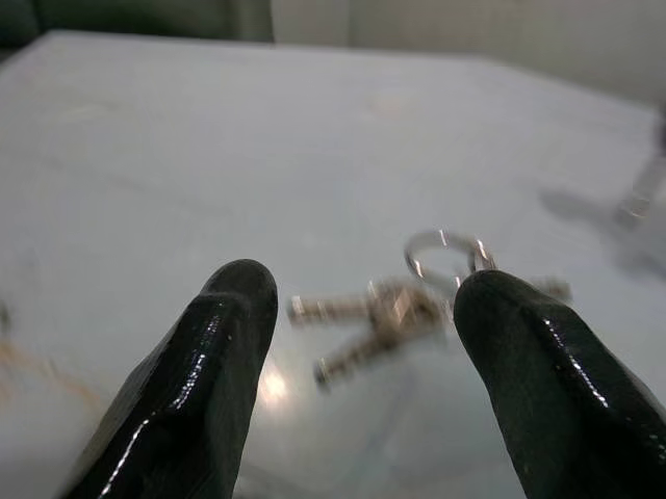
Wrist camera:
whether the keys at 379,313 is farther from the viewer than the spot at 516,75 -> No
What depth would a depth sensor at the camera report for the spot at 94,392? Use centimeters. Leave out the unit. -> 13.4
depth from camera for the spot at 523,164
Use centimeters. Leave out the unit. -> 34.6
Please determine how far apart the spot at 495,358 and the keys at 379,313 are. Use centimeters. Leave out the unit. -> 8.4
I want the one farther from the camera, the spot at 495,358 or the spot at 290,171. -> spot at 290,171
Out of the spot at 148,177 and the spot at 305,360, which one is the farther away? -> spot at 148,177
